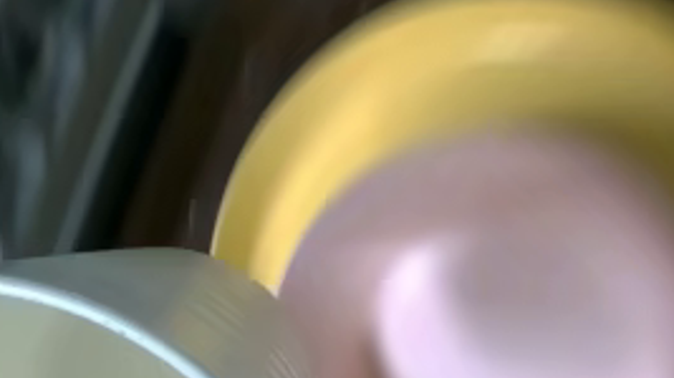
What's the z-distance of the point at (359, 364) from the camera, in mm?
I'd say 265 millimetres.

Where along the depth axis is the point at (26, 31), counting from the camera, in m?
About 0.279 metres.

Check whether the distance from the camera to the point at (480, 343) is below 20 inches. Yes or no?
Yes.

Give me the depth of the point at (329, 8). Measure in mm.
Depth: 331 millimetres.

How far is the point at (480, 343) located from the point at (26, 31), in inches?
~7.2 inches

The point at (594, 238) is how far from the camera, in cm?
It's roughly 25.1 centimetres from the lens.

